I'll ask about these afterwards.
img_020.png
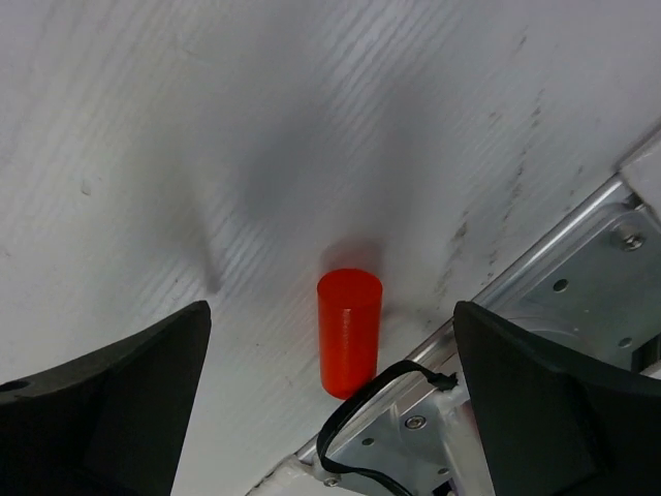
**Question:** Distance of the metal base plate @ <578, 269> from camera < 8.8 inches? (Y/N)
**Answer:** Y

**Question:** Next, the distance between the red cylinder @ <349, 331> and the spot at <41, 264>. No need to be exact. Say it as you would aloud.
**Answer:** four inches

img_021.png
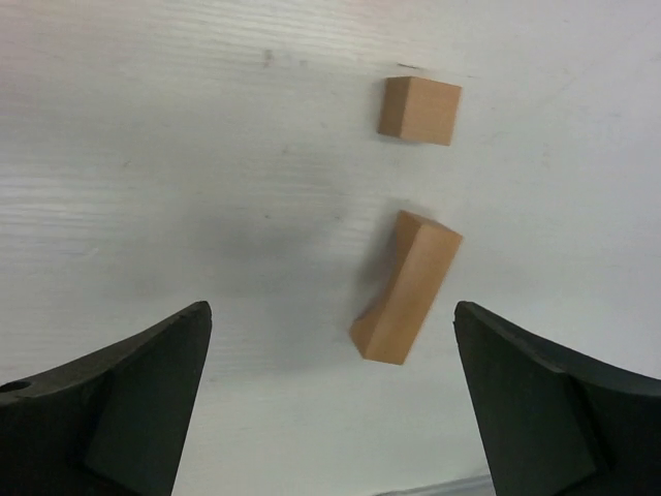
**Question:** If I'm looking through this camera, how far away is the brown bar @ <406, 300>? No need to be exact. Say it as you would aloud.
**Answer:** eight inches

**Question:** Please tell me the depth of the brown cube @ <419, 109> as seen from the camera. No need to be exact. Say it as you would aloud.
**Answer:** six inches

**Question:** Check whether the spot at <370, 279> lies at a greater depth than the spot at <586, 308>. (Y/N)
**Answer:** N

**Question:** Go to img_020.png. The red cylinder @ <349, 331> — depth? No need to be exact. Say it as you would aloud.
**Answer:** five inches

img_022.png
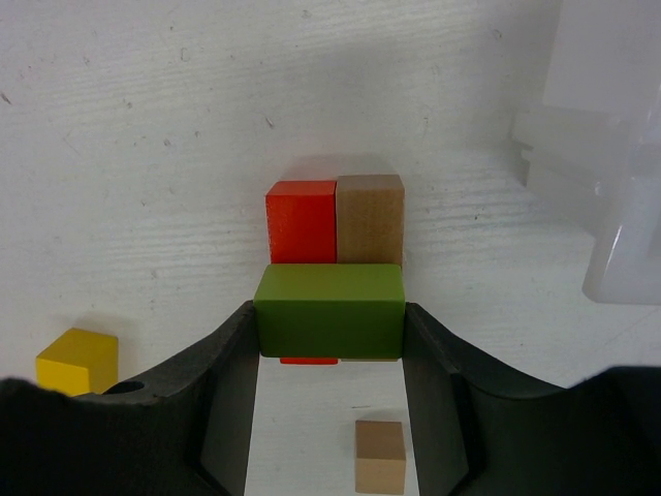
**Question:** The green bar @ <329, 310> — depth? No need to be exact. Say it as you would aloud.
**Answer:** five inches

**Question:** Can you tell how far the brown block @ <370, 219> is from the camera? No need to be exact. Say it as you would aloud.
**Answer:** six inches

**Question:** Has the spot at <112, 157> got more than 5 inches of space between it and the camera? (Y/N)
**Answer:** Y

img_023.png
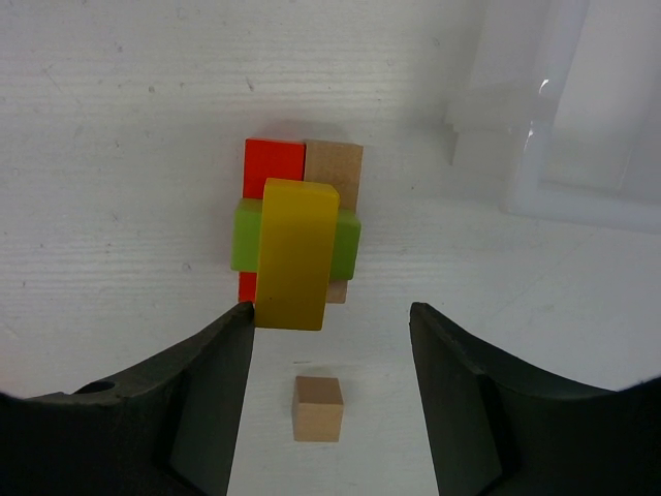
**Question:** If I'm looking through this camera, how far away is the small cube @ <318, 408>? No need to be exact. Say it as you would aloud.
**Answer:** eight inches

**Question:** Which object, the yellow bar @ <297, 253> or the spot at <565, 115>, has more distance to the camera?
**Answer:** the spot at <565, 115>

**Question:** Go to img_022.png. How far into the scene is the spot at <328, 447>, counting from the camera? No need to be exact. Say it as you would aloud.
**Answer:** nine inches

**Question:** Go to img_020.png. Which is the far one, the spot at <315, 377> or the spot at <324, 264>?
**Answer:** the spot at <315, 377>

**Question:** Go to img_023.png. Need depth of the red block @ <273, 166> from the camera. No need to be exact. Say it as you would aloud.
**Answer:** seven inches

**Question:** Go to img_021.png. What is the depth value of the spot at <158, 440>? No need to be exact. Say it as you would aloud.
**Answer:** four inches

